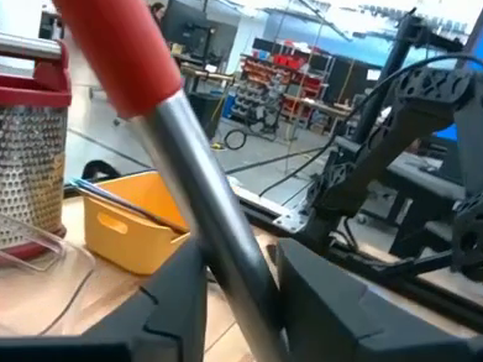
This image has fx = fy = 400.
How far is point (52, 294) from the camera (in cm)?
43.8
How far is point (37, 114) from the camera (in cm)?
43.3
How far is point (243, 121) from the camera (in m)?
4.905
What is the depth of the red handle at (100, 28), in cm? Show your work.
True size ≈ 1.6 cm
Endpoints: (76, 43), (144, 2)
Size in the image = sqrt((144 - 76)^2 + (43 - 2)^2) = 79 px
Distance from the camera = focal length * true size / size in the image = 400 * 1.6 / 79 = 8.1 cm
